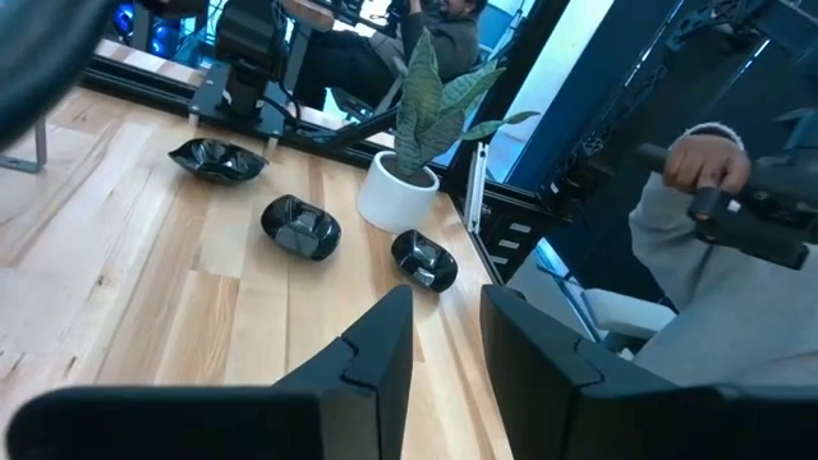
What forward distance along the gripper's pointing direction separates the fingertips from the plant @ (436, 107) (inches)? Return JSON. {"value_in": 16.1}
